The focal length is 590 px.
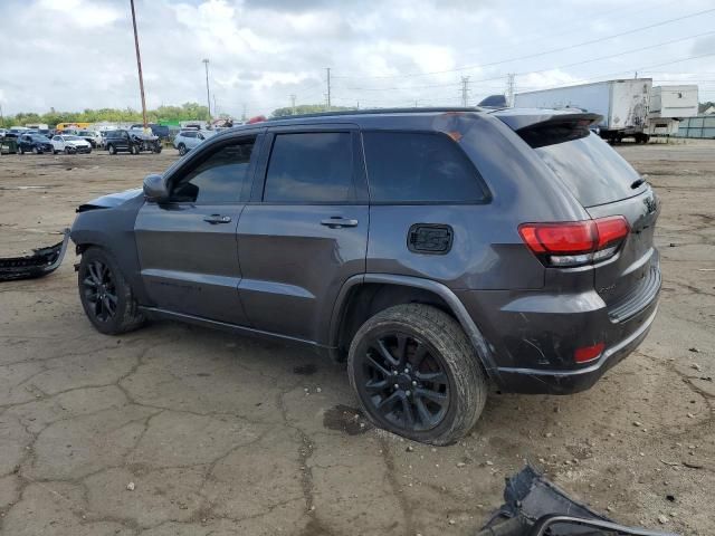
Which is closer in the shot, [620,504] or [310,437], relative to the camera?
[620,504]

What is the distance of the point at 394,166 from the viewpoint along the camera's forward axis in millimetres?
3240

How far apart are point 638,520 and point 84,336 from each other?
4337 mm

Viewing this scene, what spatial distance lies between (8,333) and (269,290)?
287cm

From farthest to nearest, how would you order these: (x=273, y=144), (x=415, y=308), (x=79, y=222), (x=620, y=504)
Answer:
(x=79, y=222), (x=273, y=144), (x=415, y=308), (x=620, y=504)

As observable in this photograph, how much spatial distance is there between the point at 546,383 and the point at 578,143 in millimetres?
1352

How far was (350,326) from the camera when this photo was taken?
140 inches

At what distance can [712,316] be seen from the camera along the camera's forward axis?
194 inches

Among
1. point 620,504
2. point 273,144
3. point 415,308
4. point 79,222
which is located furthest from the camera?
point 79,222

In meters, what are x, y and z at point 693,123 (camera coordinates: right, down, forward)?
(25.38, -10.94, 44.25)

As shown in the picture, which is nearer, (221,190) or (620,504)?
(620,504)

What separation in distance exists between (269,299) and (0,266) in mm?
4653

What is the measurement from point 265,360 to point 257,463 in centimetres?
141

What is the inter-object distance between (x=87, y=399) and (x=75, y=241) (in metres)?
1.76

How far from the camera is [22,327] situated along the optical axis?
5.23 meters

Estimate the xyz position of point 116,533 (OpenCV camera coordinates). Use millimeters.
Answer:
(-1064, 1172, 2586)

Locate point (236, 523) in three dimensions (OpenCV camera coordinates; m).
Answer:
(-0.55, 1.15, 2.63)

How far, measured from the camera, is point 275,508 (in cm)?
273

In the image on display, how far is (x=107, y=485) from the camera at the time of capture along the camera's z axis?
2.92m

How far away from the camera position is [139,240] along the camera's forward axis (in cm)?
452

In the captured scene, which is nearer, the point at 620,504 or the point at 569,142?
the point at 620,504

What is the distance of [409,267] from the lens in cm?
305

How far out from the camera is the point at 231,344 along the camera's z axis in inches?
187
